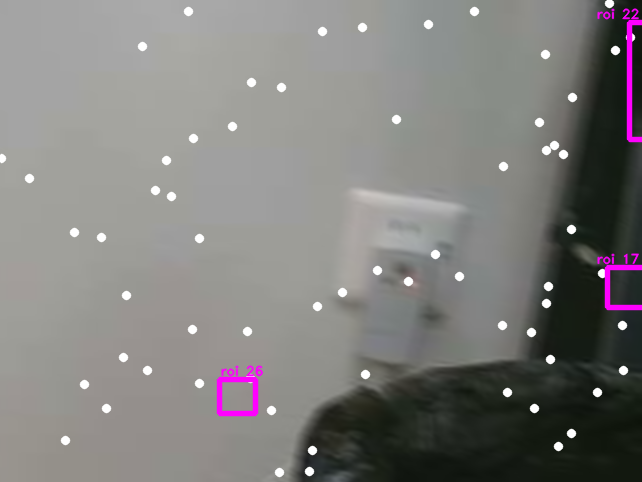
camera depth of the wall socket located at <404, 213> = 0.71 m
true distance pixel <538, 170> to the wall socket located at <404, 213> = 0.10 m
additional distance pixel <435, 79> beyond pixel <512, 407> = 0.43 m
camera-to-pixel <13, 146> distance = 0.70 m
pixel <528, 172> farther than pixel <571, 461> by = 0.43 m
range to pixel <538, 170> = 0.72 m
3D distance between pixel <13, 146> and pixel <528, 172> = 0.38 m
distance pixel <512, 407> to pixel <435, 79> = 0.46 m
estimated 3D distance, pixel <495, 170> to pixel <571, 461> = 0.45 m
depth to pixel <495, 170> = 0.71 m
